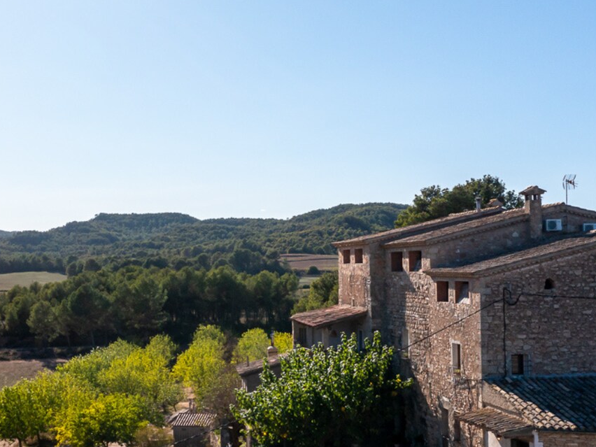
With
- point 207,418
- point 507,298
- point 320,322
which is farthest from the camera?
point 207,418

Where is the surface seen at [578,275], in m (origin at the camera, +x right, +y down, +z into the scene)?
(8.80, 1.63, 19.57)

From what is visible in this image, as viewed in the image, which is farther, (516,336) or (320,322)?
(320,322)

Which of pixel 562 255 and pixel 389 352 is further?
pixel 389 352

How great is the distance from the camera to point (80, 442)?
123 ft

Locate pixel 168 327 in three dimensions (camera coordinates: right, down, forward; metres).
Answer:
(-15.89, 12.82, 79.32)

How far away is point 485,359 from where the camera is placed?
63.5 ft

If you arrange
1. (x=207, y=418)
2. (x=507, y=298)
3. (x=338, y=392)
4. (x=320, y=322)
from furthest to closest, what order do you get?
(x=207, y=418)
(x=320, y=322)
(x=338, y=392)
(x=507, y=298)

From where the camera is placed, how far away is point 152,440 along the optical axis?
41964mm

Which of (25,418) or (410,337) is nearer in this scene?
(410,337)

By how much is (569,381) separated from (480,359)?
273 cm

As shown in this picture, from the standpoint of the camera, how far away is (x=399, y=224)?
162 feet

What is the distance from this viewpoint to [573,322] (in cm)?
1944

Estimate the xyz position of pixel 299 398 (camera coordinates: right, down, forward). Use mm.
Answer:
(44, 6472, 23415)

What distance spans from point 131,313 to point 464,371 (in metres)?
58.8

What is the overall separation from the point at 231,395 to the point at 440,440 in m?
21.0

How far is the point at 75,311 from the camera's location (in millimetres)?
72547

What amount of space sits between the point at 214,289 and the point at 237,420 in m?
49.3

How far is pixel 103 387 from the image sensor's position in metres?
46.0

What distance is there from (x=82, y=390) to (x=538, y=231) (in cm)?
3232

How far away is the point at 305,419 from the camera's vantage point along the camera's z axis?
76.4ft

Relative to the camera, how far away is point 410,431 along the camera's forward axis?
25.3 m

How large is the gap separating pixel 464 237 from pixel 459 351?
181 inches
